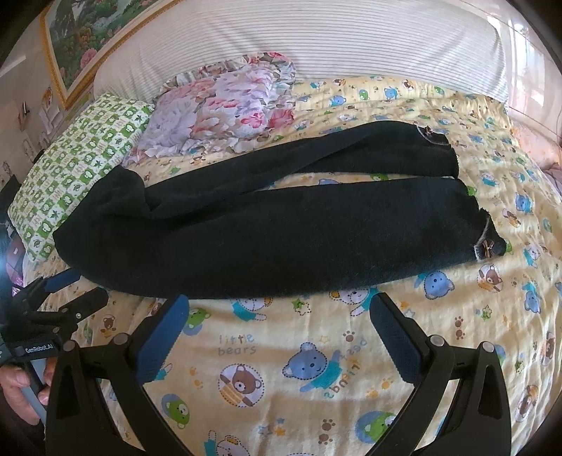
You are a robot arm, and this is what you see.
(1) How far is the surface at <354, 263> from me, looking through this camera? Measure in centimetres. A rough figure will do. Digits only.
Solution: 15
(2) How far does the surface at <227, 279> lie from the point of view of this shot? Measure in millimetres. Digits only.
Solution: 166
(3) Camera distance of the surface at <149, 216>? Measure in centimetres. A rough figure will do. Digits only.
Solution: 24
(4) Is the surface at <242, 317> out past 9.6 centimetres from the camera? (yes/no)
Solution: yes
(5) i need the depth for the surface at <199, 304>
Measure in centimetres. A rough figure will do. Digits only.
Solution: 16
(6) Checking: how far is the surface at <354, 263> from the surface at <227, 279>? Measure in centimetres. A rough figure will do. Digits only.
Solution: 10
